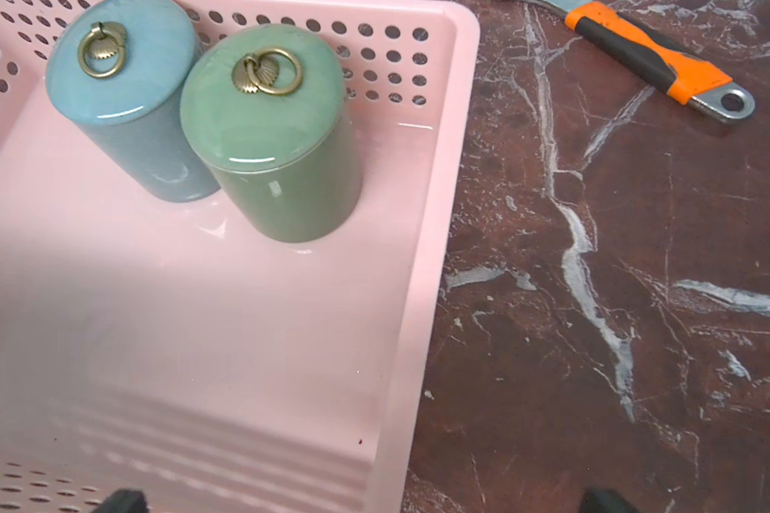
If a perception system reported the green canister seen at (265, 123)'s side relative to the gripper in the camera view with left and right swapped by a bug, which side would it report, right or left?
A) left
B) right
B
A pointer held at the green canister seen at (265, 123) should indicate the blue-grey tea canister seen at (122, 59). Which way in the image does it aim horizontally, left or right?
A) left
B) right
A
